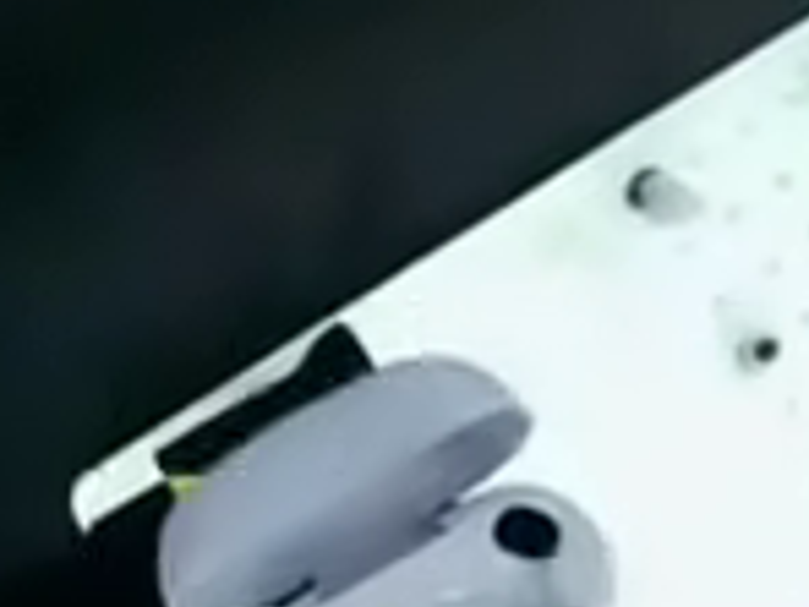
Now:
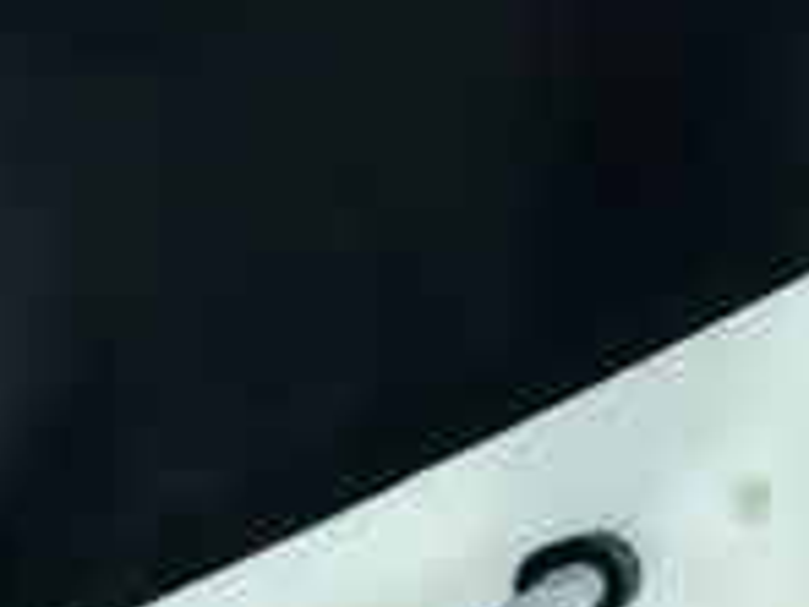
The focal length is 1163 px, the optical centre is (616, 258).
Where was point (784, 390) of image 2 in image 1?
[706, 118]
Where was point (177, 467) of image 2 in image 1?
[452, 181]
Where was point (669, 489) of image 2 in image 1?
[671, 155]
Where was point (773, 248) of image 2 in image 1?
[690, 75]
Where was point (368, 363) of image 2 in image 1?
[538, 128]
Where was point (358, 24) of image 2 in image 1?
out of view
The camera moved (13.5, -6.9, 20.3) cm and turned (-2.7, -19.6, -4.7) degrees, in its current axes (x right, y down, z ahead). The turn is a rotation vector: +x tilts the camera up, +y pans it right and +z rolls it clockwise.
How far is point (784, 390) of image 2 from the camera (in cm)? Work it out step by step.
In image 1: (706, 118)
Lens distortion: small
Without the rotation = (706, 118) rotated by (2.7, 19.6, 4.7) degrees = (1152, 72)
Parallax in x = 1152 - 784 = 368 px
Pixels from centre = 1152 - 616 = 536 px
Depth = (focal length * move right - pixels from centre * move ahead) / parallax = (1163 * 13.5 - 536 * 20.3) / 368 = (15700.5 - 10880.8) / 368 = 4819.7 / 368 = 13.1 cm
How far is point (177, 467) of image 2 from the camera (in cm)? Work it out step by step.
In image 1: (452, 181)
Lens distortion: too large to triangulate
Depth by eye: about 15.0 cm
